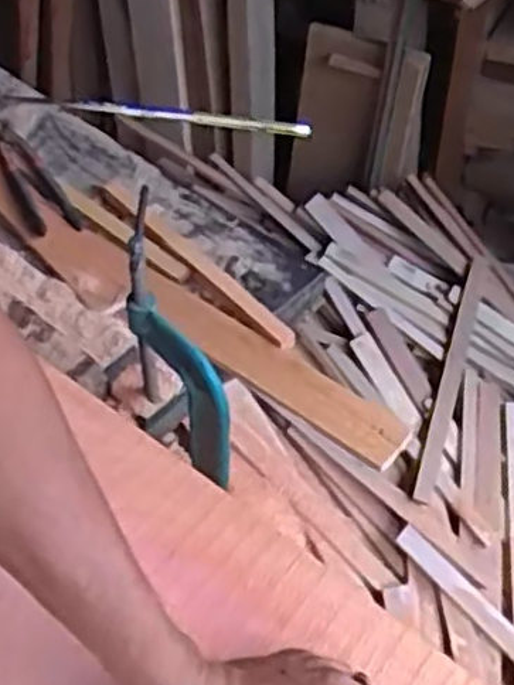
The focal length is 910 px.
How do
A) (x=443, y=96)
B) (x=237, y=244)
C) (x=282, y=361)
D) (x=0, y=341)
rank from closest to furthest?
(x=0, y=341) < (x=282, y=361) < (x=237, y=244) < (x=443, y=96)

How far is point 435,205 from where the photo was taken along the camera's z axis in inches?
67.78

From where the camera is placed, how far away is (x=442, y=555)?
1.414 m

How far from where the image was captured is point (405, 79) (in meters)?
1.565

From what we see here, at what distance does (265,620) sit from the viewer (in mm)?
612

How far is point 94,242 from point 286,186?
75.8 cm

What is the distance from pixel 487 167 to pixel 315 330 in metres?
0.587

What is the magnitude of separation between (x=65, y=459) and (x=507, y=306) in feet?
4.297

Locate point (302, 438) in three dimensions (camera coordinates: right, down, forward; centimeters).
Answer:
(7.3, 15.2, 148.2)

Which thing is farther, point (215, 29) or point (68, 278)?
point (215, 29)

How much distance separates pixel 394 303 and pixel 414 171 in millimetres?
289

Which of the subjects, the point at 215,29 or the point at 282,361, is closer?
the point at 282,361

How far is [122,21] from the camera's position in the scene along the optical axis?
1.655 meters

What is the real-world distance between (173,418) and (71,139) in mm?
444

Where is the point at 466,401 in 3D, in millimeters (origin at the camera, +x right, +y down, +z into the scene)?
(352, 97, 1533)

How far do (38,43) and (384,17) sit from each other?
68.6 centimetres

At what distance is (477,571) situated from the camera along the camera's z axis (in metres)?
1.423

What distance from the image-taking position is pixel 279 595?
2.021 feet

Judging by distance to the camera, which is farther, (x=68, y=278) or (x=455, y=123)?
(x=455, y=123)

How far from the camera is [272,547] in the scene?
62.6 cm

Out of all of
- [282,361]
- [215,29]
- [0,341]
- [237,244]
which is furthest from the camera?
[215,29]

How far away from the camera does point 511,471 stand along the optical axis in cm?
152.7

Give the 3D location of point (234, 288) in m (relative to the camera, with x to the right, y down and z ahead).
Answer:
(-0.024, -0.058, 0.952)
